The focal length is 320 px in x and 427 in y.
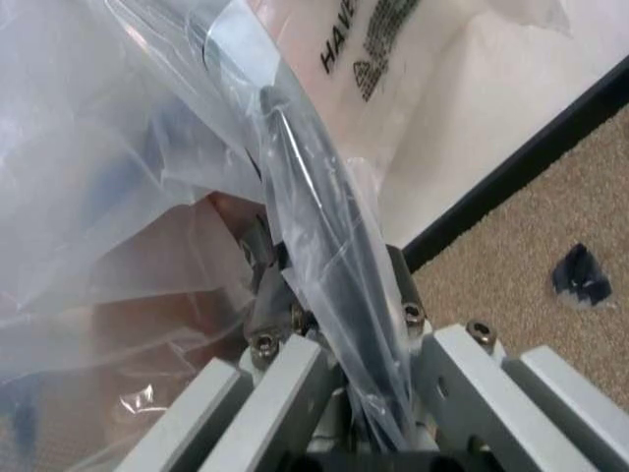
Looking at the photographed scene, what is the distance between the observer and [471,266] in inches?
18.78

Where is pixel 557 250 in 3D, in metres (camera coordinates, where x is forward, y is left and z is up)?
(0.393, -0.306, -0.012)

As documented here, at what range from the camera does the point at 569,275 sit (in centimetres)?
37.6

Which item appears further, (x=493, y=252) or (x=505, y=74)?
(x=493, y=252)

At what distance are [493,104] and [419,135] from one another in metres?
0.091

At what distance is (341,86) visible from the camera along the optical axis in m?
0.325

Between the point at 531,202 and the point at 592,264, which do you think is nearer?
the point at 592,264

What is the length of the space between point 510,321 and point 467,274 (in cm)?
8.2

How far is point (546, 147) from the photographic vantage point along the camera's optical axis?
1.357ft

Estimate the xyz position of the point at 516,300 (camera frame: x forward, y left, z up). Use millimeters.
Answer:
(414, -268, -62)

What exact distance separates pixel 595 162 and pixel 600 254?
0.296 ft

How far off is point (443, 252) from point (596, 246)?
0.196 meters

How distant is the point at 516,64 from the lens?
14.31 inches

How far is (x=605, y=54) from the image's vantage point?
14.10 inches

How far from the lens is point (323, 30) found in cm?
30.2

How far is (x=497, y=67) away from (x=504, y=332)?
0.813 ft

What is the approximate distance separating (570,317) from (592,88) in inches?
8.03

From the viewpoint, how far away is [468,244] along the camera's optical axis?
0.492 m

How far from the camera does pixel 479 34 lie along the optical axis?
1.128 feet

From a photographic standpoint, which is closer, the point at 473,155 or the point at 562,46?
the point at 562,46

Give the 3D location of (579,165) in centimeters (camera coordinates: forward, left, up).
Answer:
(40.0, -34.0, 6.8)
